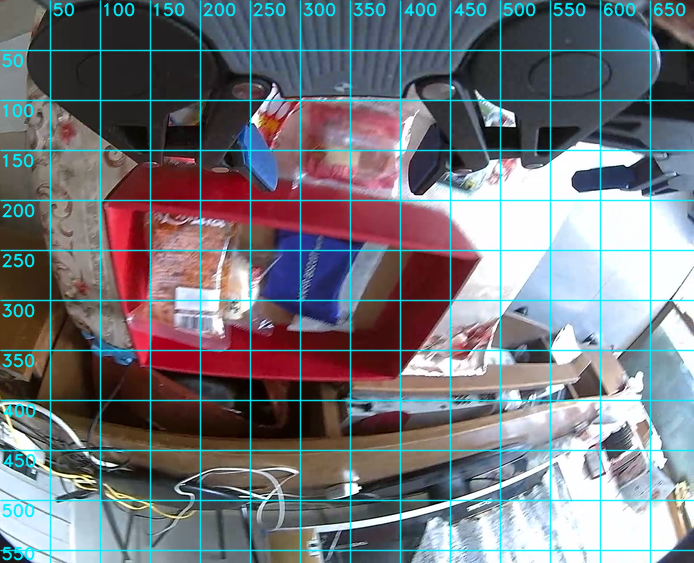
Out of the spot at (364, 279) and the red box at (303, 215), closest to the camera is the red box at (303, 215).
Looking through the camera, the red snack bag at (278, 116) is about 8.1 inches away.
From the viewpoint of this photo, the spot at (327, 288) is 11.6 inches away.
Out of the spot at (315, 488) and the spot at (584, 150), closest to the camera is the spot at (584, 150).
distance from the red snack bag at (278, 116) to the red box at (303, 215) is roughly 2.9 inches
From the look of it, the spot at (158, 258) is 8.5 inches from the camera.
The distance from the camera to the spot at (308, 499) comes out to 22.1 inches.
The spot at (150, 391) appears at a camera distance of 14.8 inches.
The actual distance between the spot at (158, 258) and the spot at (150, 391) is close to 11.1 inches.
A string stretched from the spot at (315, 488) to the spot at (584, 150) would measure 25.7 inches.
